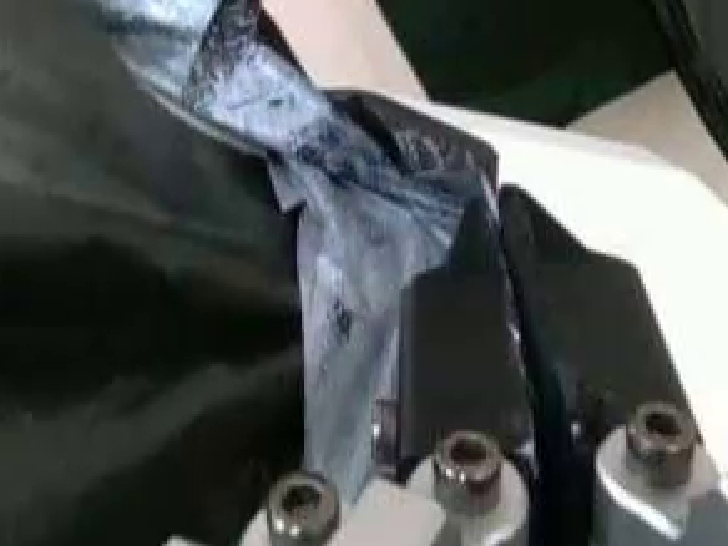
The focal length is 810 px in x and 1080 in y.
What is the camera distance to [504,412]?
0.096 metres

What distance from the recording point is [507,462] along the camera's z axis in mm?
91

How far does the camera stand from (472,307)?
11.5 cm

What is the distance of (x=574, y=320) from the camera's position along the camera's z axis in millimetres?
109

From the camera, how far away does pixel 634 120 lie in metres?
0.503

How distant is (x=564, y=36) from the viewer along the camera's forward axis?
1.474 ft

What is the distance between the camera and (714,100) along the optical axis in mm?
326
